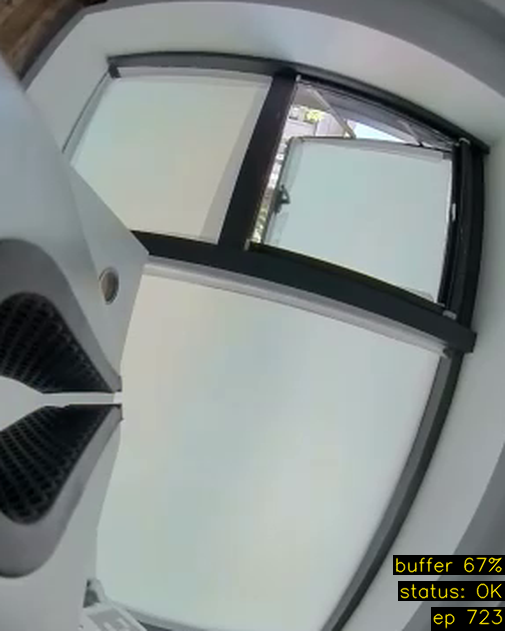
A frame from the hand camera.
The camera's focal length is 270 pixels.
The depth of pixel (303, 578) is 74 centimeters.
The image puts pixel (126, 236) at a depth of 48 centimeters.
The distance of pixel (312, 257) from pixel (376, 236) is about 38 centimeters.
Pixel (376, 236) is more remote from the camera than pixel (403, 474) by 25 centimeters.
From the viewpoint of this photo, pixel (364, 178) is 113 centimeters away.
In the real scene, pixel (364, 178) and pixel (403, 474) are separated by 123 centimeters, point to point.
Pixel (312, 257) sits 88 centimeters from the camera.
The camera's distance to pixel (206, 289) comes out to 93 centimeters.
